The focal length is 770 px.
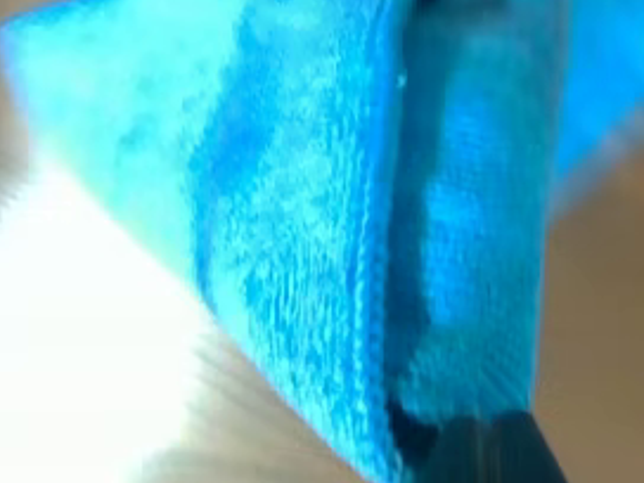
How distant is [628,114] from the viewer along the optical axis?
0.29 meters

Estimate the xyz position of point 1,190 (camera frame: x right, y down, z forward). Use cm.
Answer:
(-12.2, -2.1, 32.9)

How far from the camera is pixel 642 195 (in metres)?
0.30

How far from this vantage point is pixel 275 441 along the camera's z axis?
34.4 centimetres

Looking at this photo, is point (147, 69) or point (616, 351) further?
point (616, 351)

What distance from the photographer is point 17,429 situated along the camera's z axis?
0.36 metres

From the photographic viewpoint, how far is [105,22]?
0.30 meters

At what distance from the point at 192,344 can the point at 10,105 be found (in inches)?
4.60

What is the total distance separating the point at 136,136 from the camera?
297 mm

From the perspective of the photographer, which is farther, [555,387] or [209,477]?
[209,477]

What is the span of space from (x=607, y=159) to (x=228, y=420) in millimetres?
193

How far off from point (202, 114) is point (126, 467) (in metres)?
0.17

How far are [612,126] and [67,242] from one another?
0.22m

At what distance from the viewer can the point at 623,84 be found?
28.1 centimetres

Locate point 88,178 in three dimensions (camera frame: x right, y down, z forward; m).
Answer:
(-0.088, -0.025, 0.319)

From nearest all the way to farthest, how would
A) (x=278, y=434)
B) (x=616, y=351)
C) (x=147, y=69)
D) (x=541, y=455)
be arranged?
1. (x=541, y=455)
2. (x=147, y=69)
3. (x=616, y=351)
4. (x=278, y=434)

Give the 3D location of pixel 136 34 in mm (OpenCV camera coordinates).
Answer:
(-67, -77, 297)

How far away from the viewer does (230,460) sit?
0.35 metres

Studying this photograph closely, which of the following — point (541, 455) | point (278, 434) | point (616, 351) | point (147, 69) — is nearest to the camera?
point (541, 455)

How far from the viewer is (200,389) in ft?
1.12

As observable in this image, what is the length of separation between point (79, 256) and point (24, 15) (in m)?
0.10

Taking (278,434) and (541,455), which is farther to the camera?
(278,434)

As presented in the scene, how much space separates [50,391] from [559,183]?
227 mm
